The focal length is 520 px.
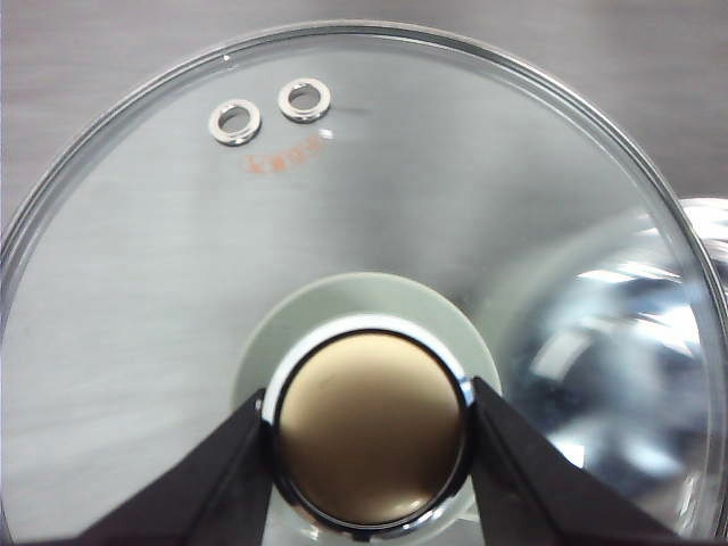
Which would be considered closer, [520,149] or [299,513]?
[299,513]

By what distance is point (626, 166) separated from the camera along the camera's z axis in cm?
17.4

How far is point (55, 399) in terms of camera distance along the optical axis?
372 millimetres

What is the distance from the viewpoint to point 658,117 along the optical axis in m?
0.416

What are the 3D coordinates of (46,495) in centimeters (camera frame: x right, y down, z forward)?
(-23.3, 15.6, 36.2)

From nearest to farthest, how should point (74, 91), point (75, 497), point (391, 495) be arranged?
point (391, 495) → point (75, 497) → point (74, 91)

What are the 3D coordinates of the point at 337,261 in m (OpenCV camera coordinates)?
(-0.032, -0.009, 0.394)

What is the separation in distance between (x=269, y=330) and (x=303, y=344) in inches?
0.94

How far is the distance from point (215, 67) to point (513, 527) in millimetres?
151

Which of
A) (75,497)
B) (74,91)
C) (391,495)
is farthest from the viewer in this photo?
(74,91)

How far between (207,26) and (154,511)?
1.411ft

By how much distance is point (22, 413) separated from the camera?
37.0 centimetres

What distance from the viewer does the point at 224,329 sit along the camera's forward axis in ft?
1.260

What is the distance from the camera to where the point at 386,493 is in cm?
10.2

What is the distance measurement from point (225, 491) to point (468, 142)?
36.7cm

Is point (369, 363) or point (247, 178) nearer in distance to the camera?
point (369, 363)

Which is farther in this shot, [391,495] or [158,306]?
[158,306]

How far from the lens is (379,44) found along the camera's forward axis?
17.3 cm

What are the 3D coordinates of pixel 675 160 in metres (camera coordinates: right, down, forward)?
(0.235, -0.088, 0.411)

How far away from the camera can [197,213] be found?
0.397m

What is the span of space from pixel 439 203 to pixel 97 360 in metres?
0.280

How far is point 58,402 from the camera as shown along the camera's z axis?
372mm

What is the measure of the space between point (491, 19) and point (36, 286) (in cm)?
41.1
